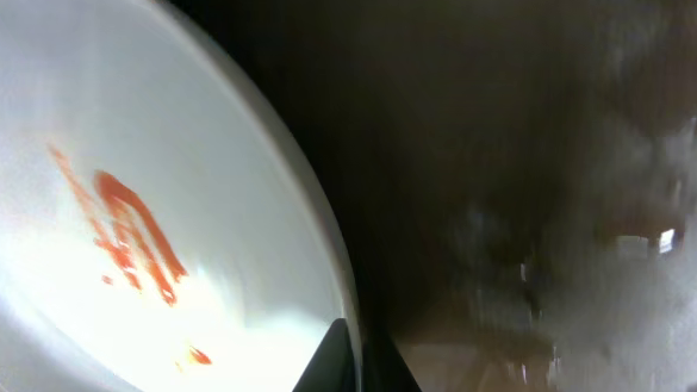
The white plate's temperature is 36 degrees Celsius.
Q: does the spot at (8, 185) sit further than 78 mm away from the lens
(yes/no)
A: yes
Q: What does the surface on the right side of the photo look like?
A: It is a dark, brownish and grey surface that is shiny and blurry, with some bright reflections.
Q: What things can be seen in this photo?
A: A white plate with orange-red marks, a dark shiny surface, and the dark pointed tips of what looks like a gripper at the bottom edge.
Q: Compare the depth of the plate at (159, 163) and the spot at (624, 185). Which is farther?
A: plate at (159, 163)
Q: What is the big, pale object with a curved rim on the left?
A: It looks like a white plate with some orange-red smears on it.
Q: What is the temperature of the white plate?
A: The white plate is at 36 degrees Celsius.
